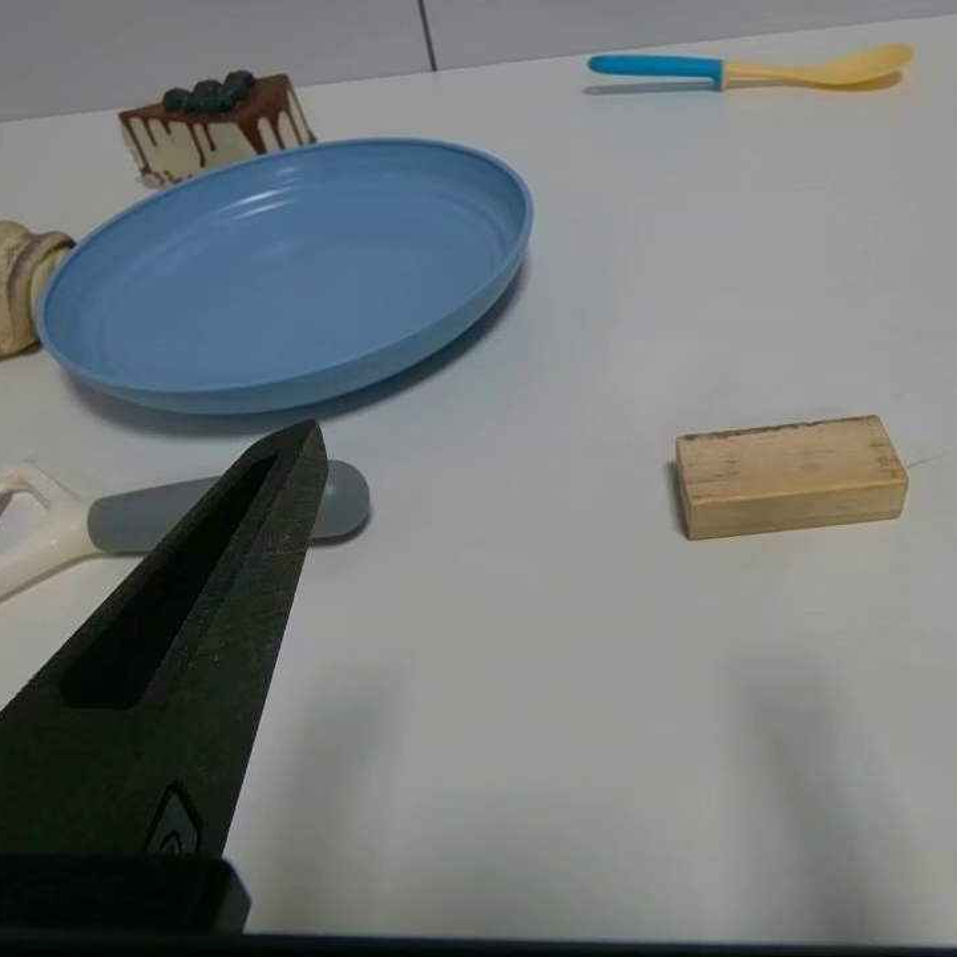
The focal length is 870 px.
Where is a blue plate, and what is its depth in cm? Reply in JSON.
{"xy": [301, 270], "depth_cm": 37.9}
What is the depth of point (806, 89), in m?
0.484
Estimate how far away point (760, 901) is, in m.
0.173
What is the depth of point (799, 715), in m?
0.203
